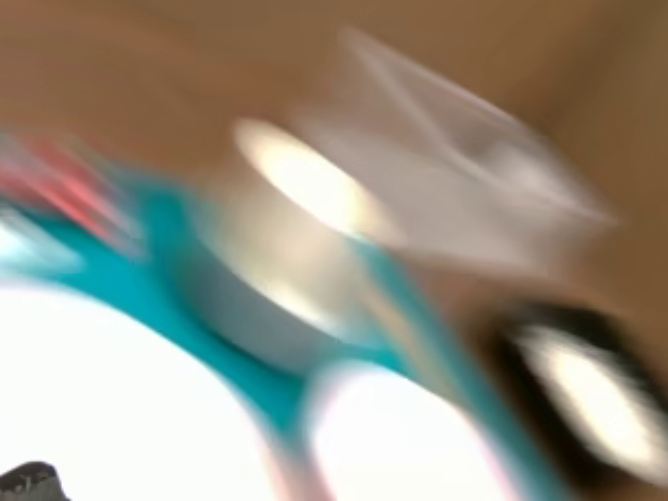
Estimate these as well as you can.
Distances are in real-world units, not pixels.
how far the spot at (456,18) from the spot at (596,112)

Looks like 0.351 meters.

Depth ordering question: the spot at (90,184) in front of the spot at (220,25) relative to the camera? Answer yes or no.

yes

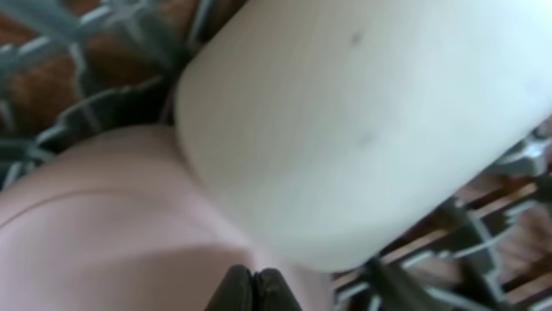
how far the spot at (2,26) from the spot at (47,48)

Looks like 0.025 meters.

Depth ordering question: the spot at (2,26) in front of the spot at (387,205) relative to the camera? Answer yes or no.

no

